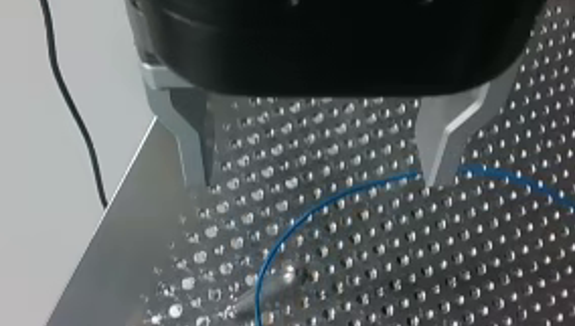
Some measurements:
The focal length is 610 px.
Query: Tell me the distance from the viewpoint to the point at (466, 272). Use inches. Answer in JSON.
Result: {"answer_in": 18.8}
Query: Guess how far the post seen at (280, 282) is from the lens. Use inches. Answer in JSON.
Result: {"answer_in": 17.3}
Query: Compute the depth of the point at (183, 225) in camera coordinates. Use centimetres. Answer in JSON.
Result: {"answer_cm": 43.7}
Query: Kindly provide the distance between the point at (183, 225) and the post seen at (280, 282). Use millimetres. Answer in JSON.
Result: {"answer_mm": 80}
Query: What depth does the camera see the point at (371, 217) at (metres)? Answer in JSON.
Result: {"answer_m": 0.472}
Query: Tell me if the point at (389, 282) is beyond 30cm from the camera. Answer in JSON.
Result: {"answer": true}
